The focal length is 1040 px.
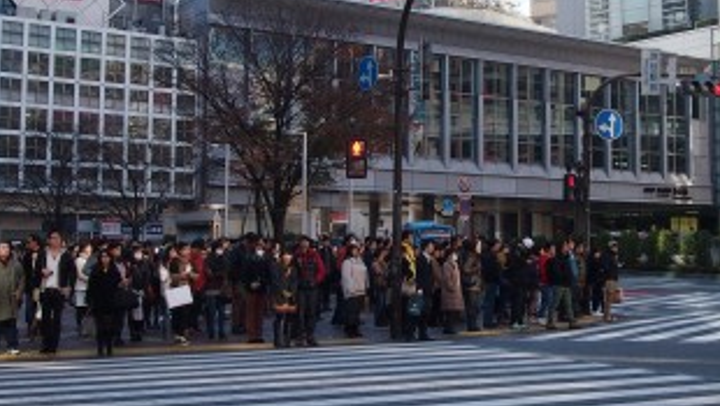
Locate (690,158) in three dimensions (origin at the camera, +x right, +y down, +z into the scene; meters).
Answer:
(23.99, -3.16, 73.19)

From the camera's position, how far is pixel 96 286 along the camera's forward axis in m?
15.6

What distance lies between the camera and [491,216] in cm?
6973

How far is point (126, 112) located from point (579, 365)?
213 ft

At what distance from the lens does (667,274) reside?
44.5 meters

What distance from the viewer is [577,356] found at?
14217 mm

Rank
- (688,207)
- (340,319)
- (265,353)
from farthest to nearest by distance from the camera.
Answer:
1. (688,207)
2. (340,319)
3. (265,353)

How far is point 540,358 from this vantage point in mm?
13980

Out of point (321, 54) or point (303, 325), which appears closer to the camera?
point (303, 325)

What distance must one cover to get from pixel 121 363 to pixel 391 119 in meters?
20.0

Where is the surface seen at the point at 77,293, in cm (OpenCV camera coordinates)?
(-471, 151, 1835)

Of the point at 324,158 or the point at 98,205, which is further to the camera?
the point at 98,205

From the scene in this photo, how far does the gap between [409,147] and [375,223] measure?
4727mm

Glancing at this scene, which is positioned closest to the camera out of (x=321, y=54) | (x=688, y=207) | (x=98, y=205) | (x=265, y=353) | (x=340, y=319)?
(x=265, y=353)

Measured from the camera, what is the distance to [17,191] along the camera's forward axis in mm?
62414

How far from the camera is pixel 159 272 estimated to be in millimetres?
18759

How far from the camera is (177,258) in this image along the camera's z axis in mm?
17610

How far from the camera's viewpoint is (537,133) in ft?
221

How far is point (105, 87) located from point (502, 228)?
28.9 m

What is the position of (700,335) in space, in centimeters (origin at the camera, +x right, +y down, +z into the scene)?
(580, 228, 1731)

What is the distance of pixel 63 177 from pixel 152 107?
1957cm

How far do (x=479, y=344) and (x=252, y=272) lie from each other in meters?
3.88
